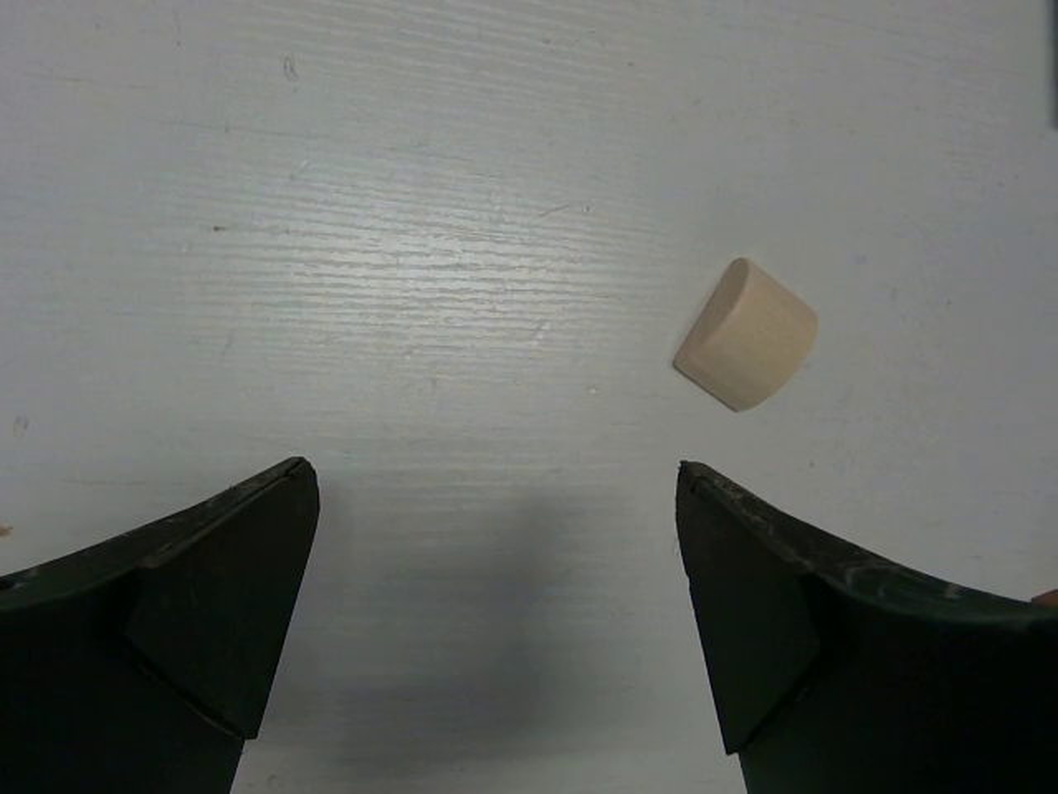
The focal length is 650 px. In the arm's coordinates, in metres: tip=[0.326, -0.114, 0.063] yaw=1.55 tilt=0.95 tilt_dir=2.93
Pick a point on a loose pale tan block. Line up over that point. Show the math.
Loose pale tan block: pixel (744, 334)
Spot straight below the gripper: (457, 463)
Offset right in the picture ≈ 0.084 m
Offset up in the picture ≈ 0.040 m
Picture right, in the arm's axes = (cos(yaw), sin(yaw)) = (cos(1.55), sin(1.55)) = (0.021, 1.000)
Picture up, in the arm's axes = (-sin(yaw), cos(yaw)) = (-1.000, 0.021)
Move = offset right * picture right + offset up * picture up = 0.084 * (0.021, 1.000) + 0.040 * (-1.000, 0.021) = (-0.038, 0.085) m
New position = tip + move = (0.326, -0.114) + (-0.038, 0.085) = (0.288, -0.029) m
Distance to move = sqrt((-0.038)^2 + 0.085^2) = 0.093 m
Lined up to begin with (within 0.02 m)? 0.093 >= 0.02, so no
